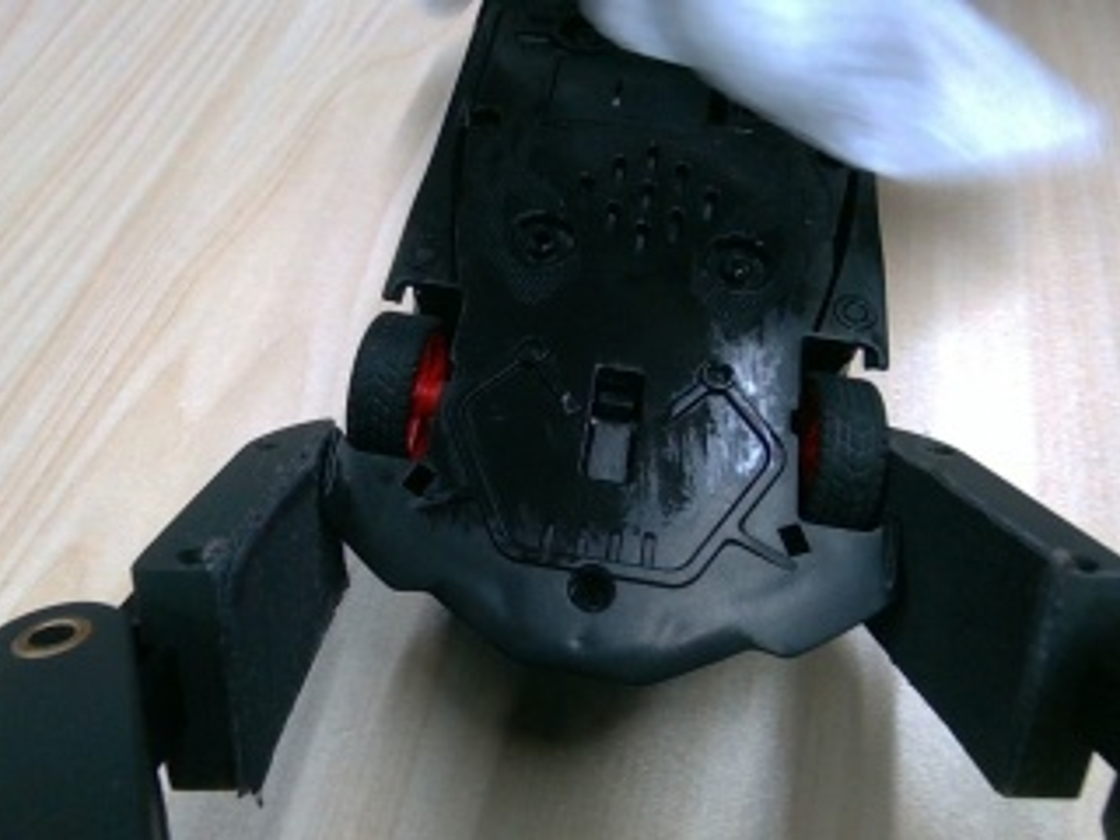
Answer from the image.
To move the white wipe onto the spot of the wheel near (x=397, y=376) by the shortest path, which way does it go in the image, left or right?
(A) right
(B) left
B
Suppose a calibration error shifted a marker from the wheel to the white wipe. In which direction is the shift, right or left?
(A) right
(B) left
A
